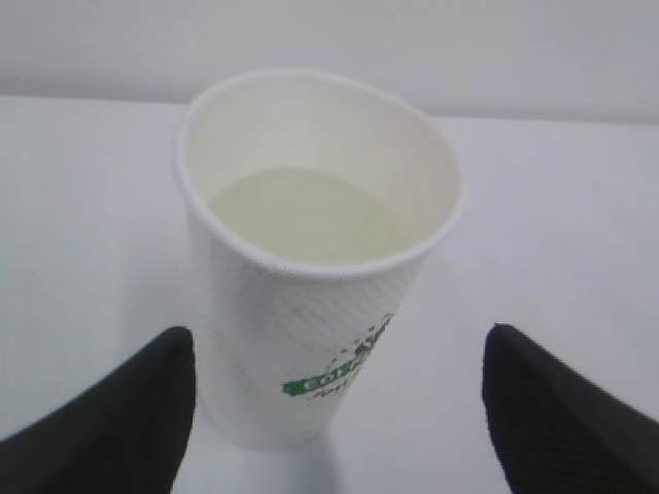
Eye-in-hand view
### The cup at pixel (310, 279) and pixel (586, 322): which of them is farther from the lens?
Pixel (586, 322) is farther.

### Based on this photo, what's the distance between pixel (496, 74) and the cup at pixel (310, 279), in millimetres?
Around 405 millimetres, point to point.

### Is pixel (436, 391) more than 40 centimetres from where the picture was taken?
no

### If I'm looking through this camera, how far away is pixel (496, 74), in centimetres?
That's 44.8 centimetres.

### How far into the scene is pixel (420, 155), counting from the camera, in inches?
The depth is 6.0 inches.

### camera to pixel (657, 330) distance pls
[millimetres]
273 millimetres from the camera.

